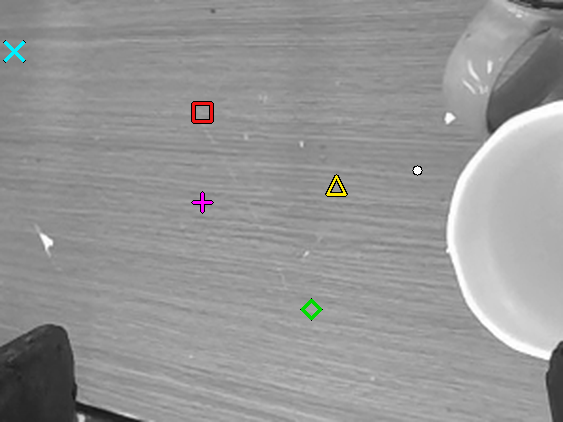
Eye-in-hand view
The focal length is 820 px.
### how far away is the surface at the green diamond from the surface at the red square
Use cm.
12.5 centimetres

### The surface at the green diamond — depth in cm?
42.5 centimetres

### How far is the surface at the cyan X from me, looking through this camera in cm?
53.2 centimetres

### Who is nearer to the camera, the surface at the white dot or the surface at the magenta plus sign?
the surface at the white dot

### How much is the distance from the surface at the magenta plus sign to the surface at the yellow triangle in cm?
8.5 centimetres

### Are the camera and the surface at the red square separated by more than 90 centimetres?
no

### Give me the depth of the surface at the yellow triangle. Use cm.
41.4 centimetres

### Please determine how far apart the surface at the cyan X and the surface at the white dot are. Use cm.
28.6 centimetres

